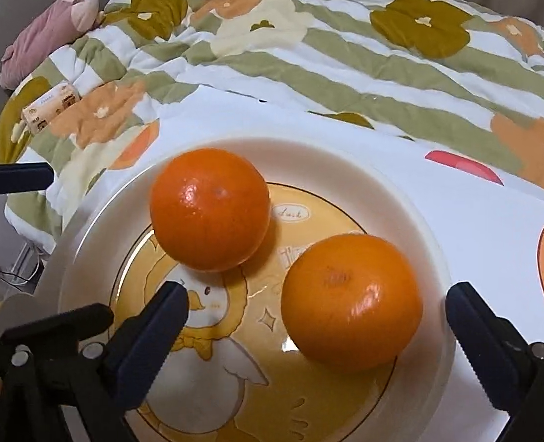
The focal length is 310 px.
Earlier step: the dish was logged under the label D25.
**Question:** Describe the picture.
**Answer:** Two round orange fruits or tomatoes sit in a pale printed dish on a white surface, with black gripper parts at the edges and patterned fabric behind.

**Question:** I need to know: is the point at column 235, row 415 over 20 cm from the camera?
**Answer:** No.

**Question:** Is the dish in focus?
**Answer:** Yes, the dish and its contents look fairly sharp.

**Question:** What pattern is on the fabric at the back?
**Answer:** It has wavy green and white stripes with orange and olive-brown patches.

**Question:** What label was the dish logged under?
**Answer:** The dish was logged under the label D25.

